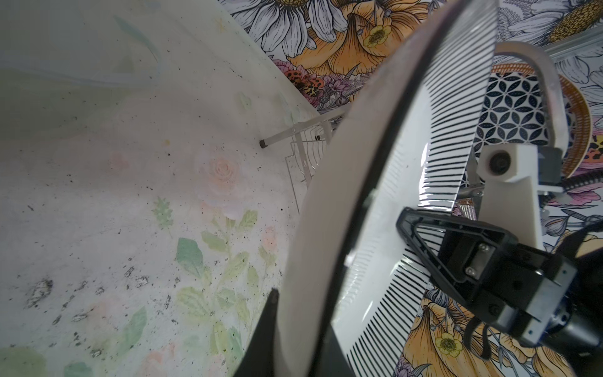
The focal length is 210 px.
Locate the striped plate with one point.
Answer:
(342,195)

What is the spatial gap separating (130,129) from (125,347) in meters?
0.204

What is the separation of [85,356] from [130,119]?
210mm

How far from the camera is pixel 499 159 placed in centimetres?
19.3

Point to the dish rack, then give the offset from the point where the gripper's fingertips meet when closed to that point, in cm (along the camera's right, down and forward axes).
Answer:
(295,132), offset (0.4, -13.7, 30.3)

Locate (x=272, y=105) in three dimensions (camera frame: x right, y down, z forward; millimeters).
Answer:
(-52, -170, 507)

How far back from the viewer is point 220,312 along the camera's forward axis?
28.5cm

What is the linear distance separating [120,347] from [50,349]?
0.158ft

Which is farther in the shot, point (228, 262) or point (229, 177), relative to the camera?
point (229, 177)

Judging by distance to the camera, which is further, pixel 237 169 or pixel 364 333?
pixel 237 169

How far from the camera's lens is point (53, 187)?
0.178 m

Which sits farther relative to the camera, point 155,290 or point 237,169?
point 237,169

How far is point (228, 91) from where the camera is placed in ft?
1.269

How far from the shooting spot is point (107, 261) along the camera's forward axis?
0.650 ft

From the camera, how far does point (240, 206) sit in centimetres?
35.5

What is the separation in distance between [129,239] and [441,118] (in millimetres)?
294

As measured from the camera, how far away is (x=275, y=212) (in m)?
0.435

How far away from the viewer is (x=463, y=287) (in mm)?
174

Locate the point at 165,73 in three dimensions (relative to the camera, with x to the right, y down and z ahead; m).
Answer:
(-0.174, -0.137, 0.286)
